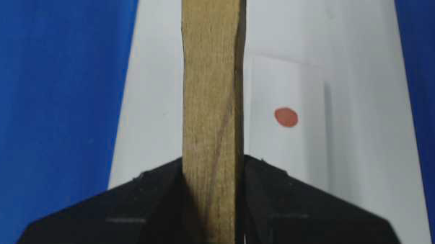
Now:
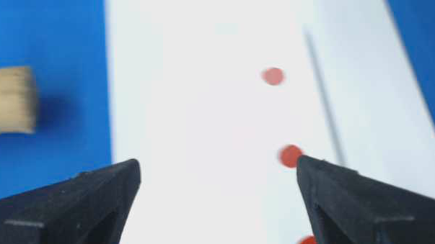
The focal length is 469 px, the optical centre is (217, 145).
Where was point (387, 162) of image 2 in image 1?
hidden
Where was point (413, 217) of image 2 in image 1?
on the gripper
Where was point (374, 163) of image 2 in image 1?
hidden
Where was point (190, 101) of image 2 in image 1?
hidden
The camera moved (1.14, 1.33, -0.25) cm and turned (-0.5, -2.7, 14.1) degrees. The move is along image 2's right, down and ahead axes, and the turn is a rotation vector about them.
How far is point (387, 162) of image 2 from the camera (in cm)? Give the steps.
Same point in image 1: hidden, so can't triangulate
Estimated depth ≈ 30.9 cm
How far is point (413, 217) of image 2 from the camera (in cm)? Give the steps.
Same point in image 1: it moves with the camera, so can't triangulate
Estimated depth ≈ 8.4 cm
